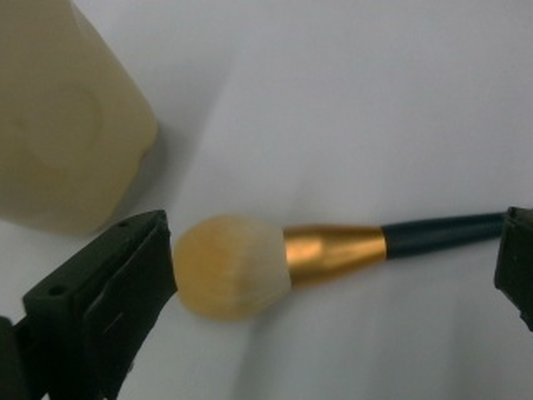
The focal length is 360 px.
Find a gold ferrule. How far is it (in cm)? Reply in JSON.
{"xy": [330, 250], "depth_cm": 16.0}
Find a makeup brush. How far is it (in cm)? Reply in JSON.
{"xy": [242, 260], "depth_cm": 15.1}
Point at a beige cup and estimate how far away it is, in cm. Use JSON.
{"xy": [52, 120], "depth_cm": 12.9}
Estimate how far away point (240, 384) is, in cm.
16.3
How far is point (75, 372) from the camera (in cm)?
6.1
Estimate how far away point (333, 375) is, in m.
0.163
